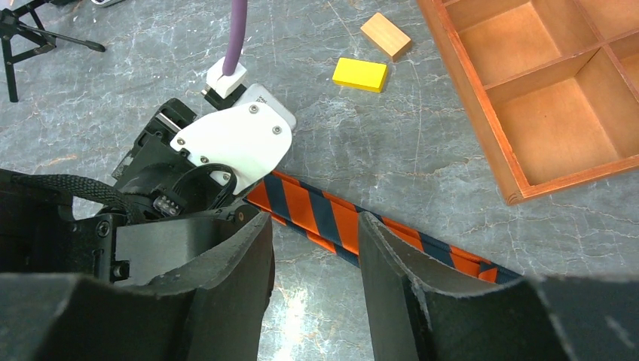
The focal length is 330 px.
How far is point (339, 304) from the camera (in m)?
0.294
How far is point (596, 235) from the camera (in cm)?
24.5
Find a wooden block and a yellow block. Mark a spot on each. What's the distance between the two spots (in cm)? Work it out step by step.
Wooden block: pixel (386, 35), depth ≈ 32.0 cm
Yellow block: pixel (360, 74), depth ≈ 32.1 cm
Difference across the image ≈ 4.7 cm
Depth difference = 32.1 - 32.0 = 0.1 cm
Distance = √(difference across the image² + depth difference²) = √(4.7² + 0.1²) = 4.7 cm
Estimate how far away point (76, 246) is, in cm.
14.1
